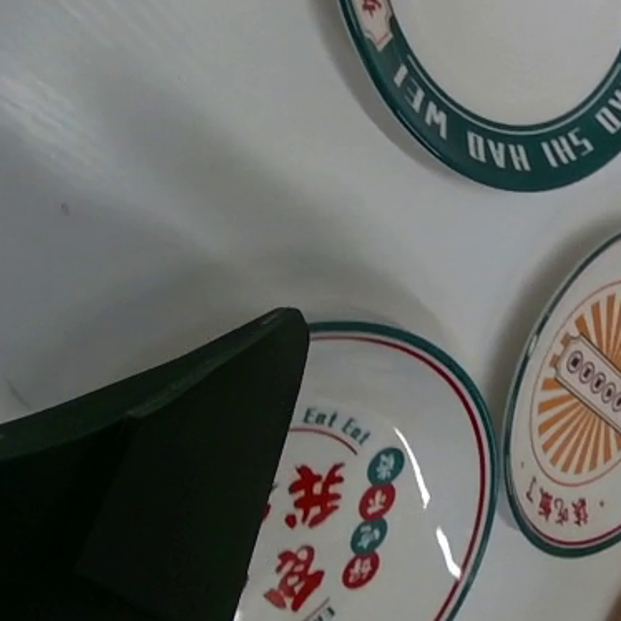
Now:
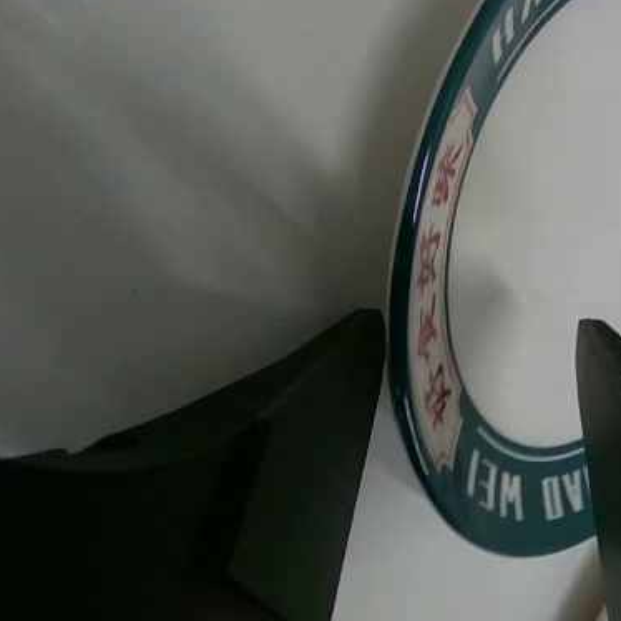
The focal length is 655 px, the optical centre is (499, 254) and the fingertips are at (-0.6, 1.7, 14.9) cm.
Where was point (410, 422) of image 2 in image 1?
out of view
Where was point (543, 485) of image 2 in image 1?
[469, 135]
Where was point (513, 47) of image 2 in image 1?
out of view
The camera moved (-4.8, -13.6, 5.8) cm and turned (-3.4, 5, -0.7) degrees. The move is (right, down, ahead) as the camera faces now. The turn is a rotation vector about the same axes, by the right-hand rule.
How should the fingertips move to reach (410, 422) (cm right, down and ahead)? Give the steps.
Match in image 1: out of view, so can't triangulate
Estimated depth ≈ 13.9 cm
Right of the camera = (x - centre x) · depth / focal length = (410 - 499) · 13.9 / 655 = -1.9 cm
Down from the camera = (y - centre y) · depth / focal length = (422 - 254) · 13.9 / 655 = 3.6 cm
From the fingertips = (right, down, depth) - fingertips = (-1.9, 3.6, 13.9) - (-0.6, 1.7, 14.9) = (-1.3, 1.9, -1.0) cm
Would closing now pinch that exact spot? yes
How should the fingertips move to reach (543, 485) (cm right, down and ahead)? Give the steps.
Match in image 1: (469, 135)
Lens distortion: small
Corrected for the turn = (469, 135) rotated by (3.4, -5, 0.7) degrees = (412, 93)
Shift in y = 93 - 485 = -392 px
Pixels from centre = 93 - 254 = -161 px
Depth = (focal length · move down - pixels from centre · move ahead) / shift = (655 · (-13.6) - (-161) · 5.8) / (-392) = (-8908 - (-933.8)) / (-392) = -7974.2 / (-392) = 20.3 cm
Right of the camera = (x - centre x) · depth / focal length = (543 - 499) · 20.3 / 655 = 1.4 cm
Down from the camera = (y - centre y) · depth / focal length = (485 - 254) · 20.3 / 655 = 7.2 cm
From the fingertips = (right, down, depth) - fingertips = (1.4, 7.2, 20.3) - (-0.6, 1.7, 14.9) = (2.0, 5.5, 5.4) cm
Would closing now pinch that exact spot? no
